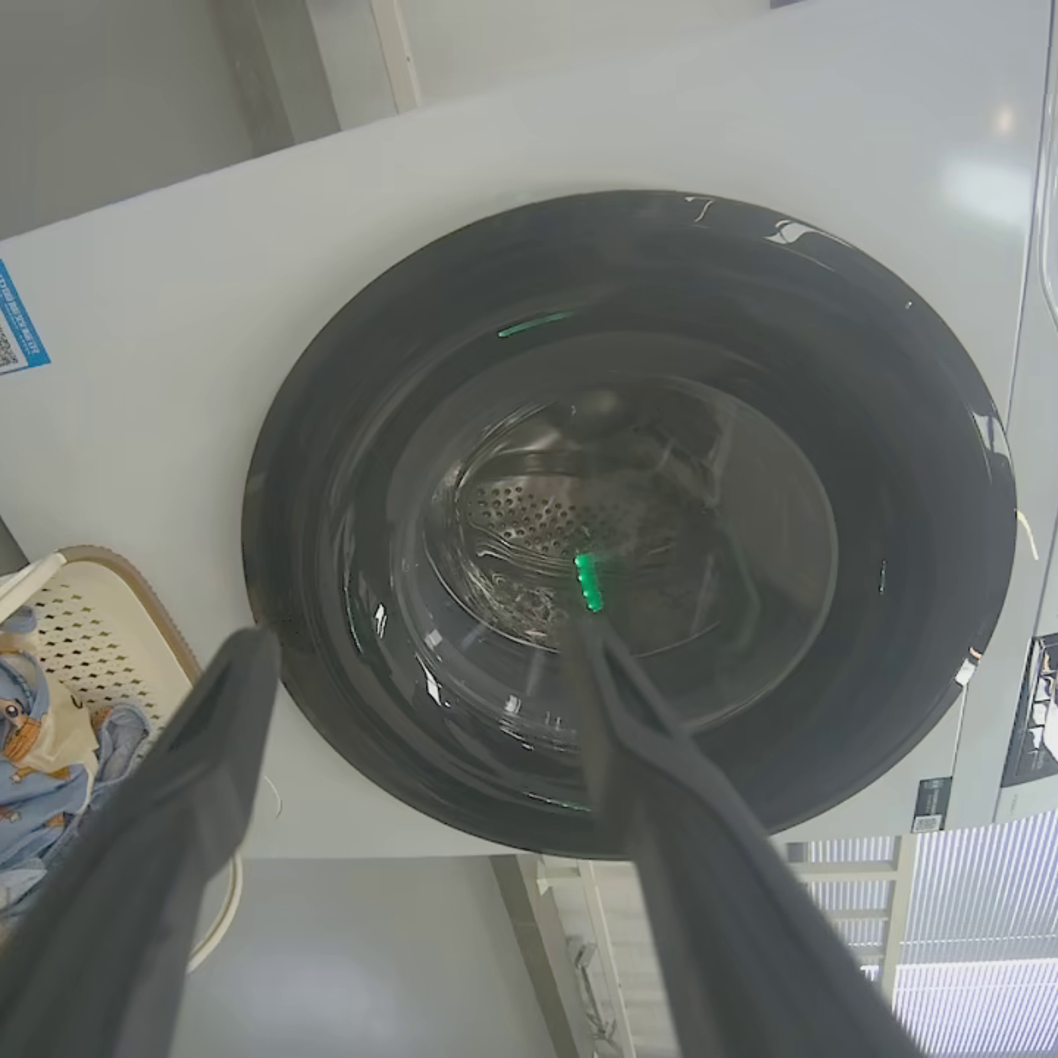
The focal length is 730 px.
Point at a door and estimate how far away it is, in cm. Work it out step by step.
Location: (325, 484)
Edge pixels: (245, 583), (1009, 458)
Size in pixels = √((1009 - 245)² + (583 - 458)²) = 774 px
Real size ≈ 44.9 cm
Distance = focal length × real size / size in pixels = 730 × 44.9 / 774 = 42.3 cm
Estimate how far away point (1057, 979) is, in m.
1.78
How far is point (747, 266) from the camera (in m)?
0.35
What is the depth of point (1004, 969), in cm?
179.4
